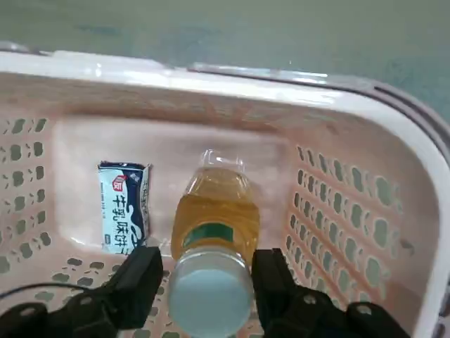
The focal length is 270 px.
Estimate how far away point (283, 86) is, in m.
0.10
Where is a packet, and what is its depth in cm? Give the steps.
Location: (124, 205)
Endpoints: (121, 253), (123, 162)
Apparent span = sqrt((123 - 121)^2 + (253 - 162)^2) = 91 px
Actual span ≈ 8.9 cm
Distance = focal length * actual span / apparent span = 270 * 8.9 / 91 = 26.4 cm
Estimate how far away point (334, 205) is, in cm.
18.8
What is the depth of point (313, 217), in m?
0.22
